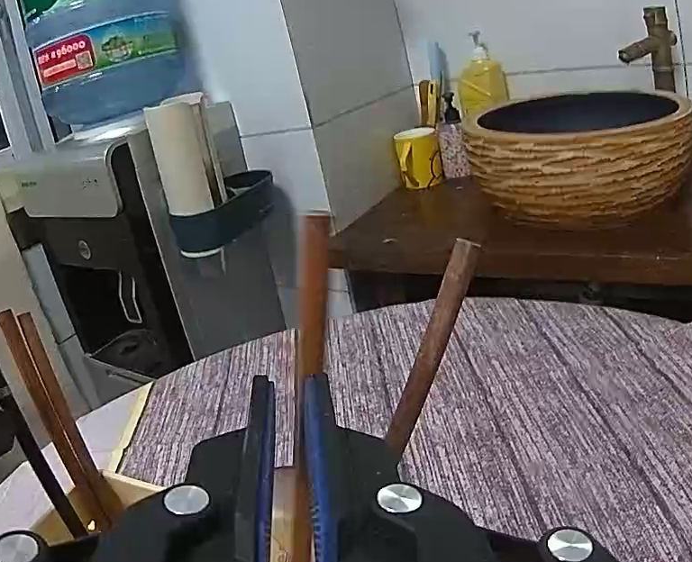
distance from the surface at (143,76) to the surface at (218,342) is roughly 19 inches
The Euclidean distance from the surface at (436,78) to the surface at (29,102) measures 33 inches.
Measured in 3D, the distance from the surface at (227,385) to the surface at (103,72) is 21 inches.
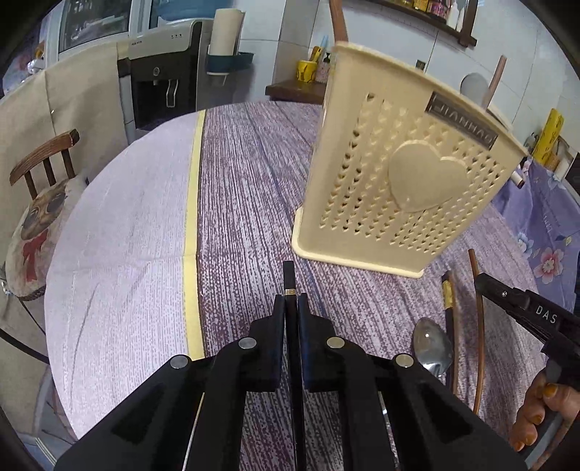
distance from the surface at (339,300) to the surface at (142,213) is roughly 8 inches
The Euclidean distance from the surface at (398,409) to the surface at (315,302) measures 4 inches.
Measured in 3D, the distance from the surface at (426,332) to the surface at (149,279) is 9 inches.
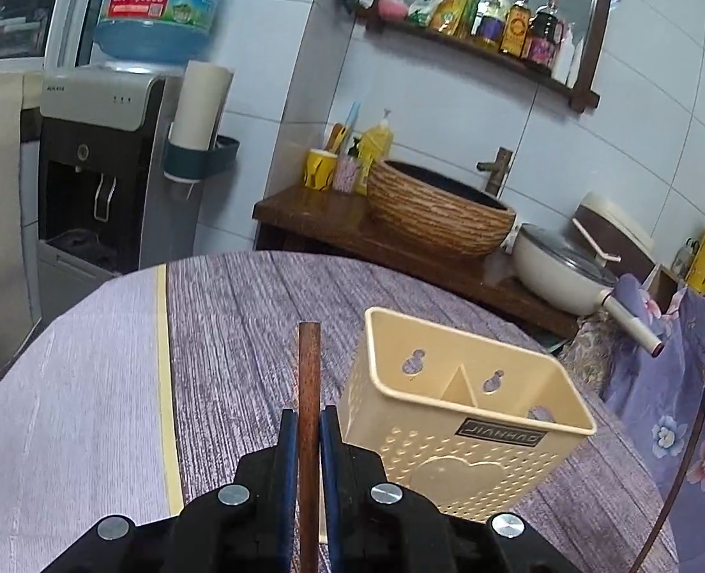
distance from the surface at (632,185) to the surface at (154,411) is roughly 56 inches
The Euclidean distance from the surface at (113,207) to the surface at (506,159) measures 40 inches.
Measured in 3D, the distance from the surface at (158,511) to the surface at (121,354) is 7 inches.
